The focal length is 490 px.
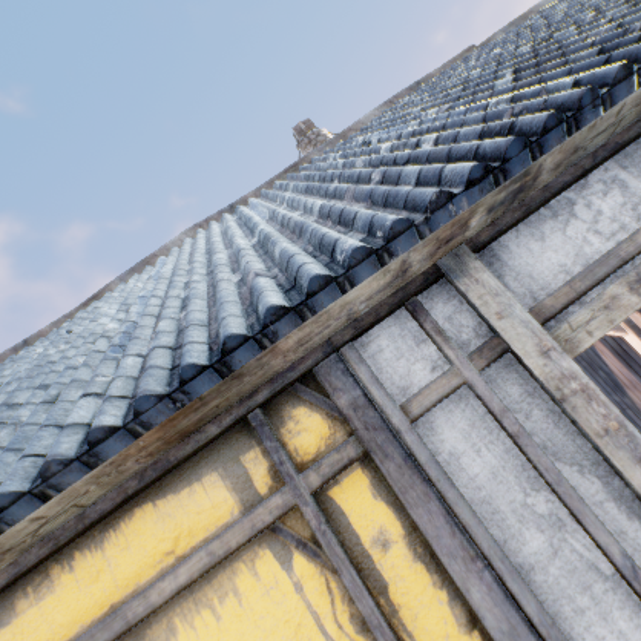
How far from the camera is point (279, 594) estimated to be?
2141 millimetres

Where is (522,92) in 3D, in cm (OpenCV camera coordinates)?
(105, -119, 243)

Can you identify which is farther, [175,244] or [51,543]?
[175,244]

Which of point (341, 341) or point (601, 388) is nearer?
point (341, 341)

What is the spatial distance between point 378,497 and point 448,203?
1277mm

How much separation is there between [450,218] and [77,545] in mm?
2180

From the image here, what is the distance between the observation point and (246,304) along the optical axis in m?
2.22

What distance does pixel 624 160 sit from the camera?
241 centimetres

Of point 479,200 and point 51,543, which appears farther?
point 51,543

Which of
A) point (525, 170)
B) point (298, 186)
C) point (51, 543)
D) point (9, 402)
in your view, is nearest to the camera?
point (525, 170)

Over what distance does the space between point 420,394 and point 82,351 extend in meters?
2.36

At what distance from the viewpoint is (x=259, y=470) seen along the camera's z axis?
2297mm

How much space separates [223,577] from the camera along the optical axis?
2199 mm

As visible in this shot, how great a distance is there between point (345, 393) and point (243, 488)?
2.04 ft

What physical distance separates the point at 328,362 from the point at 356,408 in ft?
0.82

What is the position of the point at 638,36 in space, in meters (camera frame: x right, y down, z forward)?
(1.44, -1.29, 2.07)

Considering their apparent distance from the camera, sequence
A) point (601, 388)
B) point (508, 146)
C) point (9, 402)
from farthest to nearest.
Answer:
point (601, 388), point (9, 402), point (508, 146)

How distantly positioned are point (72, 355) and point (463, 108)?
3203 millimetres

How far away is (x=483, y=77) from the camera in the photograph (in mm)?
3811

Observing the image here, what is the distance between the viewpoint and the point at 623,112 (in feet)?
6.81

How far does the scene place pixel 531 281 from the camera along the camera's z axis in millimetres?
2320

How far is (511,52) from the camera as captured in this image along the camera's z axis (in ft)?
12.9

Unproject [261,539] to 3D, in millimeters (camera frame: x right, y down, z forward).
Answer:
(-249, 930, 2213)
